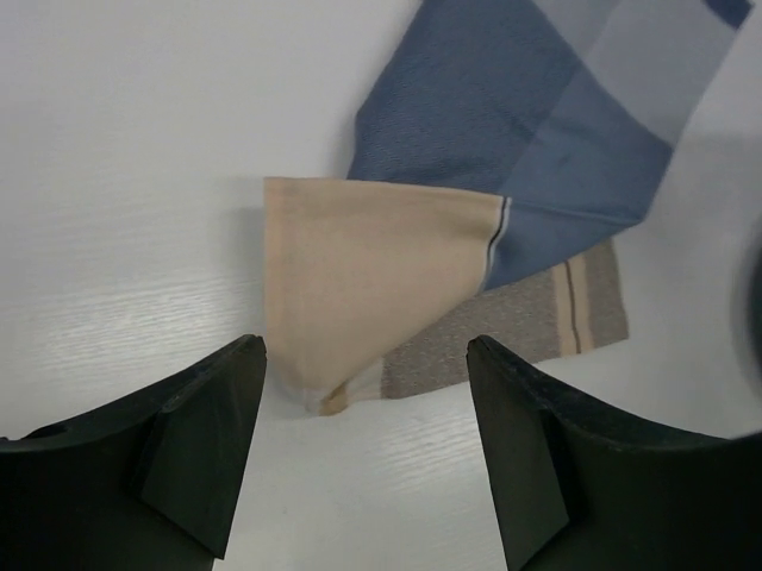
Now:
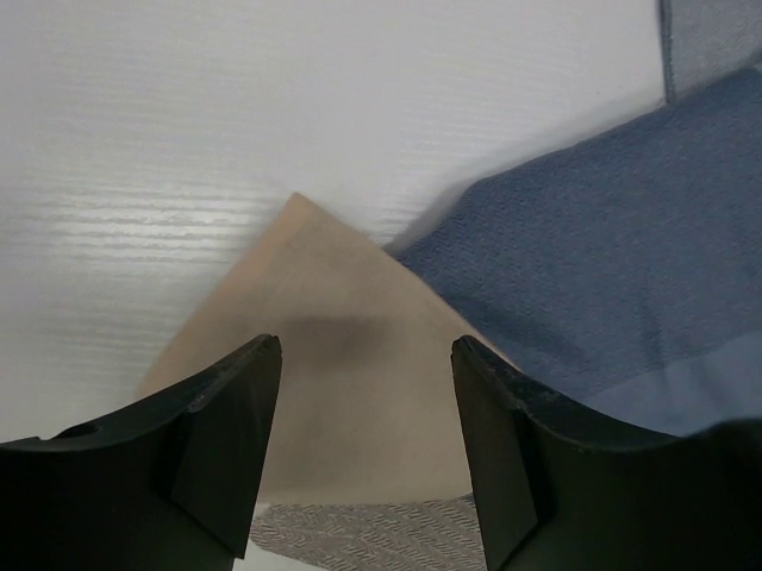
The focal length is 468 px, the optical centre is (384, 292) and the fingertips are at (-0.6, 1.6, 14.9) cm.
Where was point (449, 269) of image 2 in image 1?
[378, 163]
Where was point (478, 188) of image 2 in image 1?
[360, 113]
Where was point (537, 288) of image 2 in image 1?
[431, 140]
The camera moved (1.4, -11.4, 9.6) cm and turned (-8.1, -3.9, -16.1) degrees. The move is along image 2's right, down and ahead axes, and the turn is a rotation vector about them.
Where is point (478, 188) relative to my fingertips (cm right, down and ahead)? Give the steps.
Match in image 1: (360, 113)
Lens distortion: small
Without the rotation = (360, 113) rotated by (8.1, 3.9, 16.1) degrees = (455, 38)
Disparity in y = 38 - 188 = -150 px
Pixels from centre = 38 - 292 = -254 px
Depth = (focal length × move down - pixels from centre × move ahead) / disparity = (468 × (-11.4) - (-254) × 9.6) / (-150) = (-5335.2 - (-2438.4)) / (-150) = -2896.8 / (-150) = 19.3 cm
Right of the camera = (x - centre x) × depth / focal length = (478 - 384) × 19.3 / 468 = 3.9 cm
Down from the camera = (y - centre y) × depth / focal length = (188 - 292) × 19.3 / 468 = -4.3 cm
Offset = (right, down, depth) - fingertips = (3.9, -4.3, 19.3) - (-0.6, 1.6, 14.9) = (4.5, -5.9, 4.4) cm
Would the fingertips close on that exact spot? no
